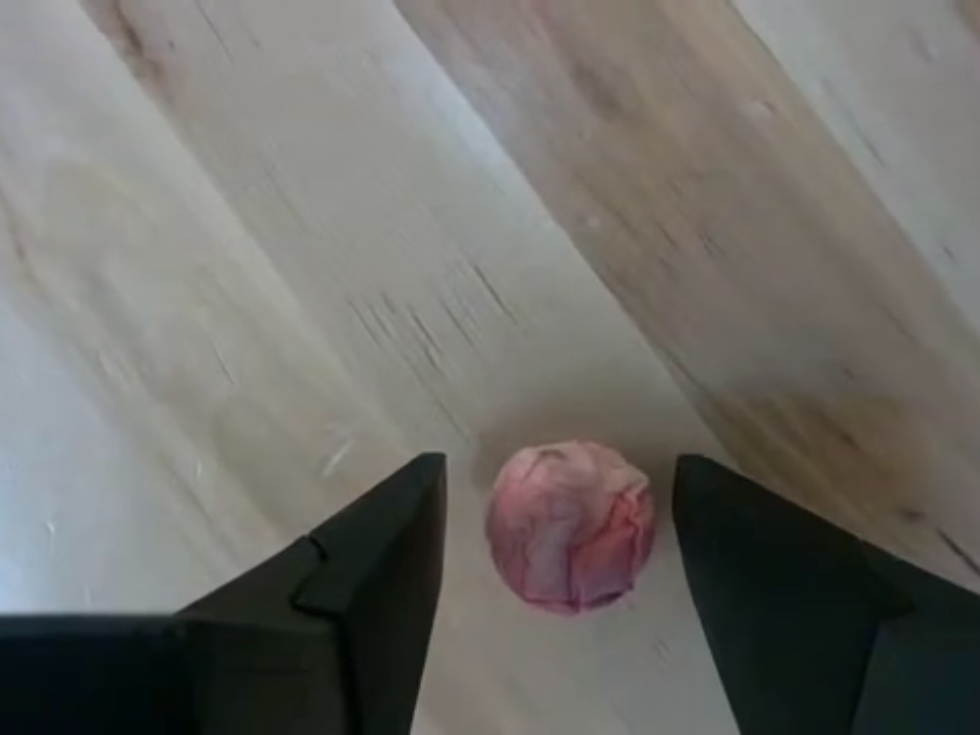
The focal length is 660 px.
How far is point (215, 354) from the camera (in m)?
0.11
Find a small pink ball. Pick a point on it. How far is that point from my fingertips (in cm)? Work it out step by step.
Where the fingertips would meet: pixel (574, 489), depth ≈ 11.0 cm
Small pink ball: pixel (570, 519), depth ≈ 9.6 cm
Forward = object depth − fingertip depth = 9.6 − 11.0 = -1.4 cm
Right of the fingertips ≈ -0.2 cm
Down from the fingertips ≈ 0.2 cm
Straight-line distance = √(forward² + right² + down²) = √((-1.4)² + (-0.2)² + 0.2²) = 1.4 cm
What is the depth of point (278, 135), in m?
0.11
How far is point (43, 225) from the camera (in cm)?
11.5
